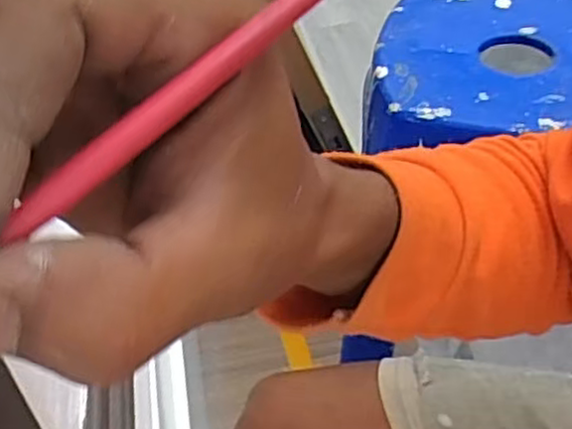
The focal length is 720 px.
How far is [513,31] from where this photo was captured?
0.676m

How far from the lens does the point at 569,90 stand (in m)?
0.598

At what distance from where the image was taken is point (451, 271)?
292 millimetres

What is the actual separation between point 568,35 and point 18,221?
0.645m

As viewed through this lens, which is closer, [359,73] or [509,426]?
[509,426]

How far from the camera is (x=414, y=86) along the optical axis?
0.609 m

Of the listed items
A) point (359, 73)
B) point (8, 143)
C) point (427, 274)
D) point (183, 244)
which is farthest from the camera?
point (359, 73)

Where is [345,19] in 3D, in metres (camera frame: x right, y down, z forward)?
(0.137, -0.457, 1.643)

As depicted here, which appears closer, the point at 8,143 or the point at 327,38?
the point at 8,143

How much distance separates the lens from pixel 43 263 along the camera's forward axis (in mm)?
116

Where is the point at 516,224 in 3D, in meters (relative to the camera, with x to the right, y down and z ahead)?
(0.104, 0.004, 0.328)

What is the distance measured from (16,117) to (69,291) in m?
0.029

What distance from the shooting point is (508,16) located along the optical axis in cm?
68.8

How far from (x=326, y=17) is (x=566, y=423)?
1.266m

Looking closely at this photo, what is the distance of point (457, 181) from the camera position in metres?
0.329

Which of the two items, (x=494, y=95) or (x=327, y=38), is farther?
(x=327, y=38)

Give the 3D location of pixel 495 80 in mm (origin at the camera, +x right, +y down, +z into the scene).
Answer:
(180, -116, 616)

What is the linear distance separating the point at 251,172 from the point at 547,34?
597 millimetres

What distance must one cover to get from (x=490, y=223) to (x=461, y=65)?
35.6cm

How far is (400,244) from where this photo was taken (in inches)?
10.28

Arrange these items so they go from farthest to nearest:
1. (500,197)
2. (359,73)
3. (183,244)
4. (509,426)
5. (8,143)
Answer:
(359,73) > (509,426) > (500,197) > (183,244) > (8,143)

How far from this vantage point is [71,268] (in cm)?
11.8

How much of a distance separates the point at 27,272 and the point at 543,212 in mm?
284
